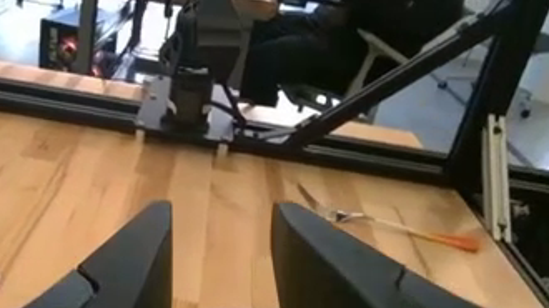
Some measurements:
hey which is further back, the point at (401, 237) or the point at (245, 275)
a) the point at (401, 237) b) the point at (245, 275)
a) the point at (401, 237)
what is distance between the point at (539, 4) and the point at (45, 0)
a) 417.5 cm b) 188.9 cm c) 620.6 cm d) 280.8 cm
a) 417.5 cm
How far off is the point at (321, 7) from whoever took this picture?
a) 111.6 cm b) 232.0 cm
b) 232.0 cm
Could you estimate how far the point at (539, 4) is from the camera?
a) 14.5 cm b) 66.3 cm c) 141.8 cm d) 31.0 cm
b) 66.3 cm
